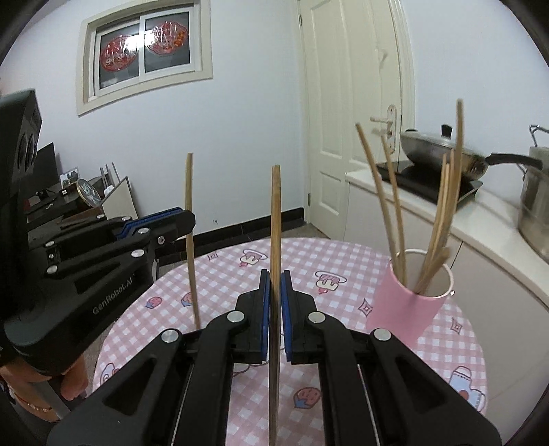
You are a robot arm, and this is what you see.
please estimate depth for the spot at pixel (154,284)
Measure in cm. 33.4 cm.
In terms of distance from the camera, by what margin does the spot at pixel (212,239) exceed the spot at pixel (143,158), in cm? 45.7 cm.
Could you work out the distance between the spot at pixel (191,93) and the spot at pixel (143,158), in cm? 56.3 cm.
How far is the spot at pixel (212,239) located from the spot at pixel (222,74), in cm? 128.4 cm.
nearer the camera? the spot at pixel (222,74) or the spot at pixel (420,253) The spot at pixel (420,253).
